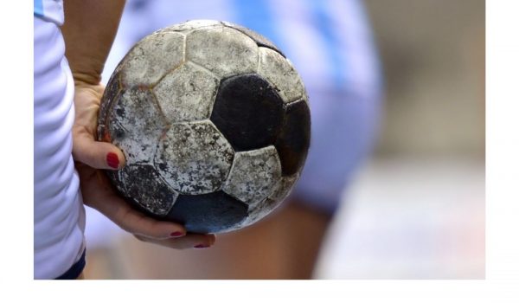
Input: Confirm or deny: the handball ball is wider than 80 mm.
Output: Yes
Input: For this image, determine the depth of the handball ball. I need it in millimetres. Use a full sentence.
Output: The distance between the lens and the handball ball is 878 mm.
